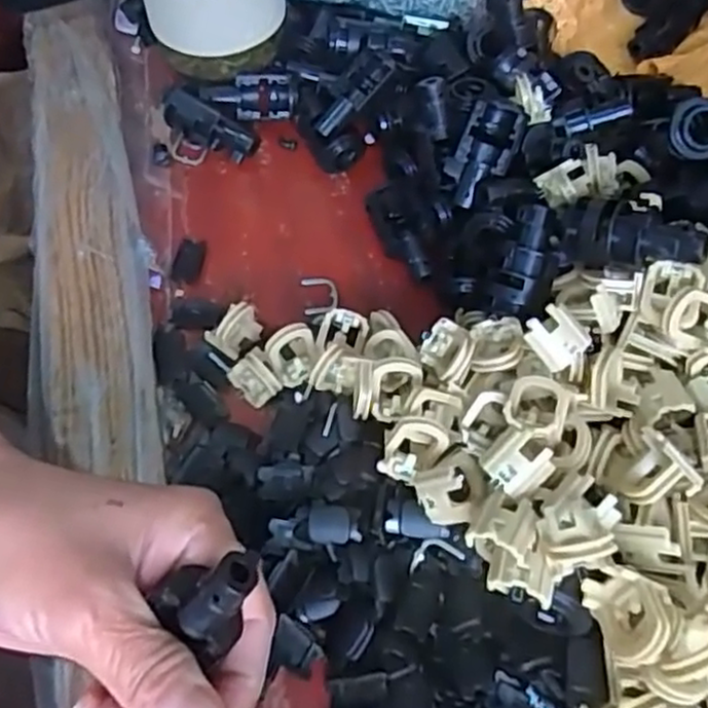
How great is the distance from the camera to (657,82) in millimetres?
405

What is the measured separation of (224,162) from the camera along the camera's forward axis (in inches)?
14.79

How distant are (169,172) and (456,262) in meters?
0.160

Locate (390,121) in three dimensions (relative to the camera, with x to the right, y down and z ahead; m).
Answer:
(0.020, -0.129, 0.379)

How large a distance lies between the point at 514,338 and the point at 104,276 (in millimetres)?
185

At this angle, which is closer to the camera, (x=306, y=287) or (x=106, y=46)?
(x=306, y=287)

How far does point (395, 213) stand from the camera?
0.364 m

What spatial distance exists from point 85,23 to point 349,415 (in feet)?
0.913

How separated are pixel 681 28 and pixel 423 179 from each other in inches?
8.78

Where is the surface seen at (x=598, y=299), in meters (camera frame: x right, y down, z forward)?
(0.098, -0.024, 0.291)

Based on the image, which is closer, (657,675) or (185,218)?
(657,675)

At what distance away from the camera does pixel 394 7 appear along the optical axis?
0.408 m

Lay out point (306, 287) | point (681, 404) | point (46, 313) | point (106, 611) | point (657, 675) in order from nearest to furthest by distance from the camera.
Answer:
point (106, 611), point (657, 675), point (681, 404), point (46, 313), point (306, 287)

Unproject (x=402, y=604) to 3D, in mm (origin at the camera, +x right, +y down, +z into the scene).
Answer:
(17, 88, 284)

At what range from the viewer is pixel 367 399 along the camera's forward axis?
0.299 metres

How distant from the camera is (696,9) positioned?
0.440 metres

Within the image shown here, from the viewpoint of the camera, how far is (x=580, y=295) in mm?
308

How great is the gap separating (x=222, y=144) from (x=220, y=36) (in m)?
0.057

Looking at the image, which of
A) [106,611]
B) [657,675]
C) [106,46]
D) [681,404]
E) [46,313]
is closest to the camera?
[106,611]

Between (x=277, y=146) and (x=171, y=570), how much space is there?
0.240 m

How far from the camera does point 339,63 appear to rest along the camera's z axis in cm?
38.1

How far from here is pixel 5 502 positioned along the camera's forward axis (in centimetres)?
21.7

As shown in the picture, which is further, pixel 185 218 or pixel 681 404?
pixel 185 218
